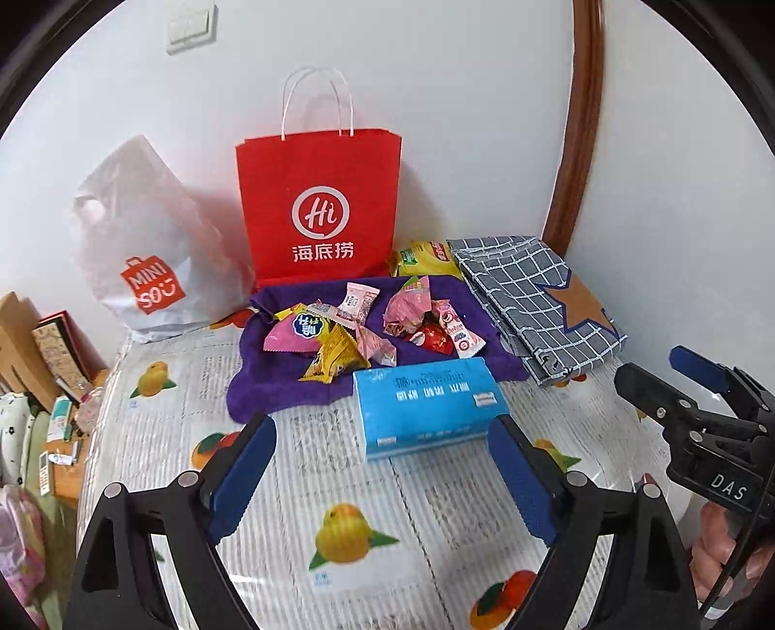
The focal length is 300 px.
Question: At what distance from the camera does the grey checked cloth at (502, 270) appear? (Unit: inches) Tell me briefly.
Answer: Close to 21.2 inches.

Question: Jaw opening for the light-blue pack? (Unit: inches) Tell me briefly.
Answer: Probably around 3.5 inches.

